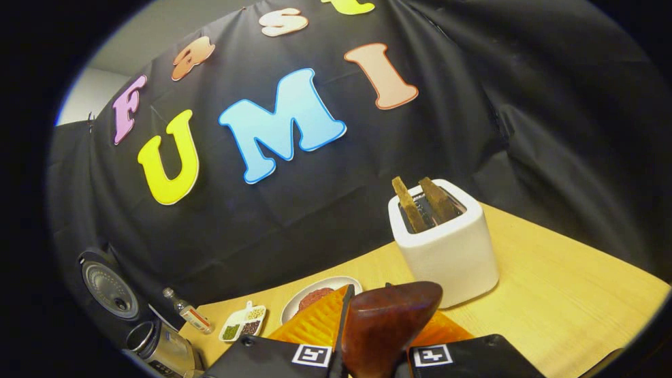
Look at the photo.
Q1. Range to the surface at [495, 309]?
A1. 20.6 cm

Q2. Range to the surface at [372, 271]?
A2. 48.4 cm

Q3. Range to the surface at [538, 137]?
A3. 42.8 cm

